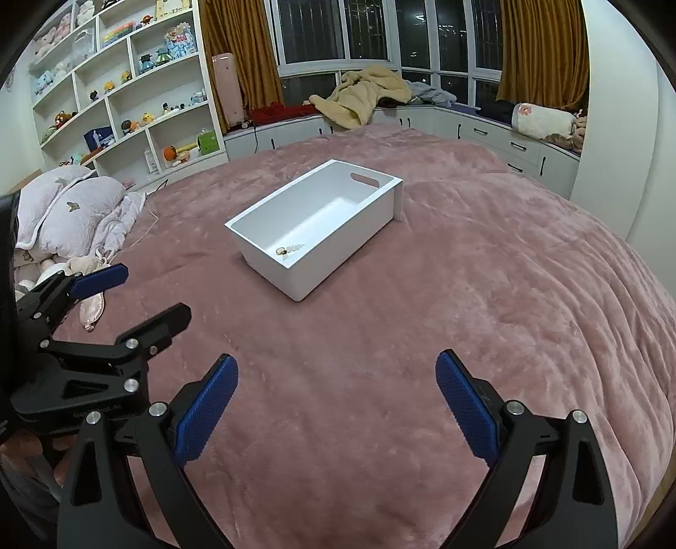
Find the real distance, not the image one, between the point at (389, 158) and the point at (245, 76). No need to be exact.
Answer: 1600 millimeters.
Compare the depth of the point at (203, 259) and the point at (388, 439); which is closer to the camera?
Answer: The point at (388, 439).
What's the depth of the point at (533, 173) in this frame? No need to be exact.
Answer: 1257 millimeters.
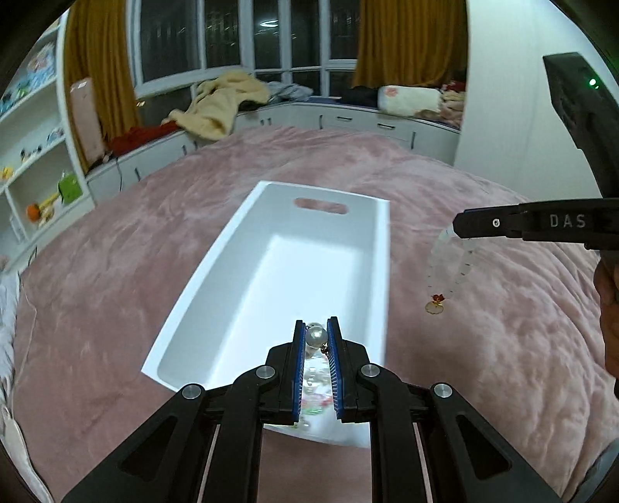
Find the real distance, not the image one, between the point at (232, 125) and the point at (205, 204). No need to be exact.
Answer: 1219 millimeters.
Compare the depth of the point at (232, 125) and the point at (214, 324); which is closer to the camera?
Answer: The point at (214, 324).
What's the depth of the point at (272, 249) in this frame? No need to be exact.
Answer: 377 millimeters.
